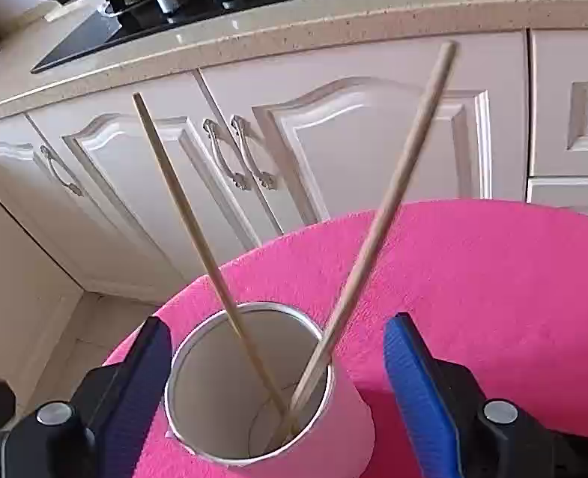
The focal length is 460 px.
Q: is the camera less than 20 cm away from the surface at (x=523, y=299)
True or false?
A: false
Q: Is it the surface at (x=27, y=183) or the surface at (x=286, y=149) that's closer to the camera? Tell me briefly.
A: The surface at (x=286, y=149), by the look of it.
Q: distance from camera to the surface at (x=13, y=168)? Tell me briefly.
A: About 90 cm.
